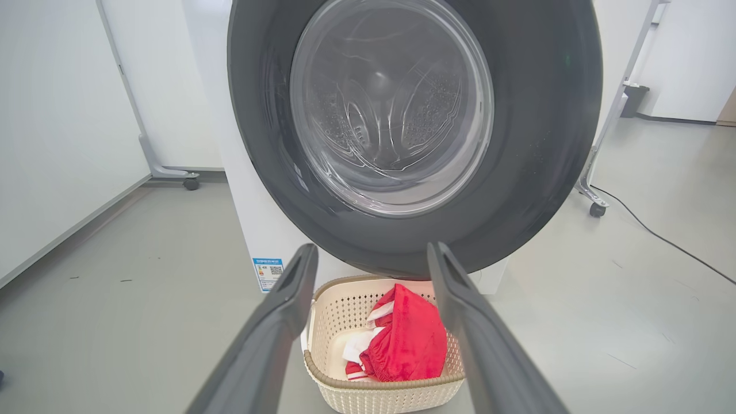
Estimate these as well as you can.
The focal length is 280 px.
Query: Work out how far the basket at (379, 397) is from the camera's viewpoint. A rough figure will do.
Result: Around 39cm.
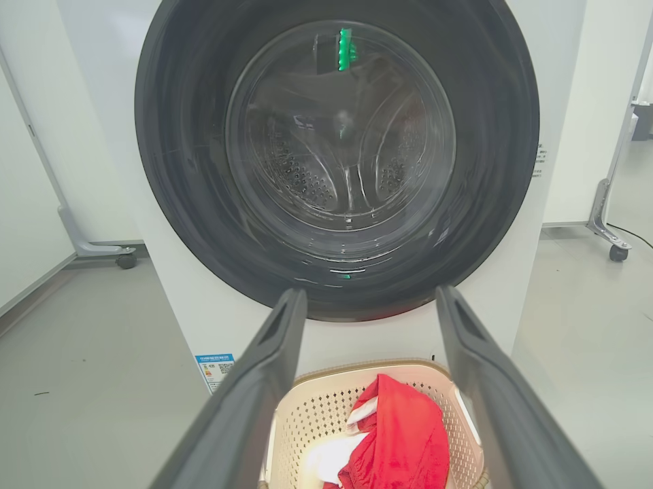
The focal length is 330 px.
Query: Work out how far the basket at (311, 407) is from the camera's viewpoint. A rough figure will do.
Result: Around 51cm.
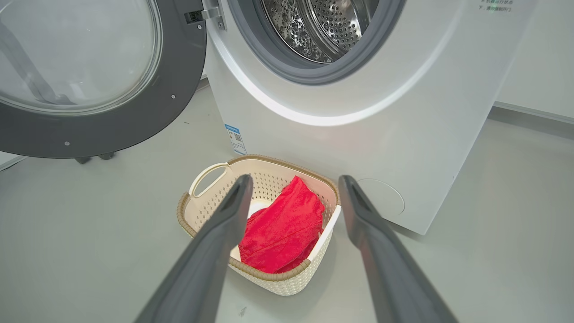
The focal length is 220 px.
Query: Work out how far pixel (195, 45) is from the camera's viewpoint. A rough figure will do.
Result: Around 43cm.
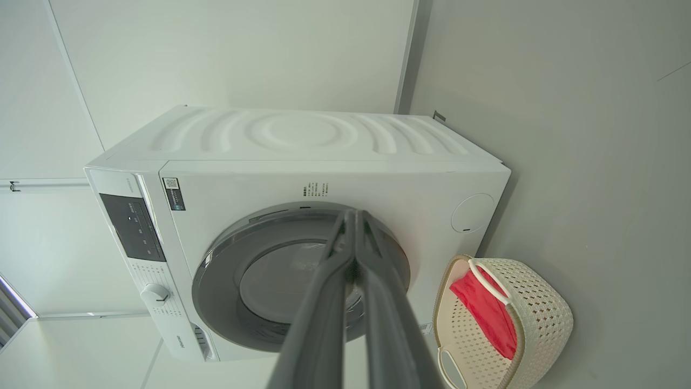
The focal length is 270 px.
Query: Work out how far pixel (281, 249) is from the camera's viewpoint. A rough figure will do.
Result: Around 50cm.
